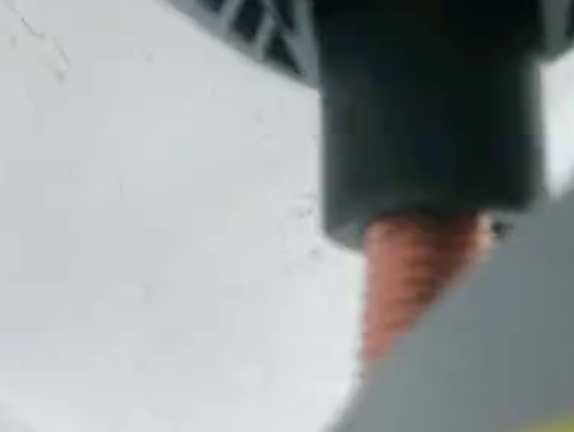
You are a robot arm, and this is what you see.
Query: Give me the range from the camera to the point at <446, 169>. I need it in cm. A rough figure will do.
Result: About 10 centimeters
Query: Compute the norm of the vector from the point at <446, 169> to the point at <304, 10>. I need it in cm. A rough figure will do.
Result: About 4 centimeters
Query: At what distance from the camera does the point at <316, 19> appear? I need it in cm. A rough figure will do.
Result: About 11 centimeters
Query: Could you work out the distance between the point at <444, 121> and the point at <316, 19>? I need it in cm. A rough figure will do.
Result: About 3 centimeters
